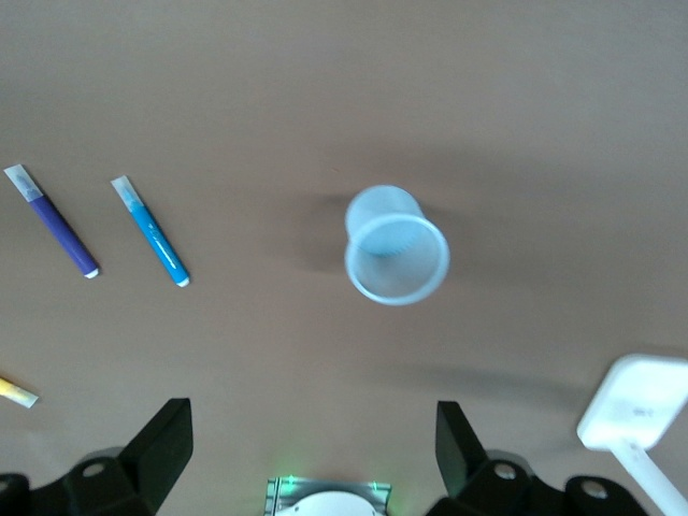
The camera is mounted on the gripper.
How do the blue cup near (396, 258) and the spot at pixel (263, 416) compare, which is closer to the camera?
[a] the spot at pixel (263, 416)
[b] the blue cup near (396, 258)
[b] the blue cup near (396, 258)
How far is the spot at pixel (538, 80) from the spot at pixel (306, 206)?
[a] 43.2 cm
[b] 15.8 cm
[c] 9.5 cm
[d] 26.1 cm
[d] 26.1 cm
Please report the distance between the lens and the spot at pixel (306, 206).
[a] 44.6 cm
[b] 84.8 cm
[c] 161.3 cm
[a] 44.6 cm
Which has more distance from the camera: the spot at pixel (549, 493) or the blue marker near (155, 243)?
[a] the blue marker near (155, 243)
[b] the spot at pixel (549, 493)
[a] the blue marker near (155, 243)
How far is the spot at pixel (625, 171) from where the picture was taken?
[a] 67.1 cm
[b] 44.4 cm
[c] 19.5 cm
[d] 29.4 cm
[b] 44.4 cm
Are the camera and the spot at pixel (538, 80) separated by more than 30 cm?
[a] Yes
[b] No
[a] Yes
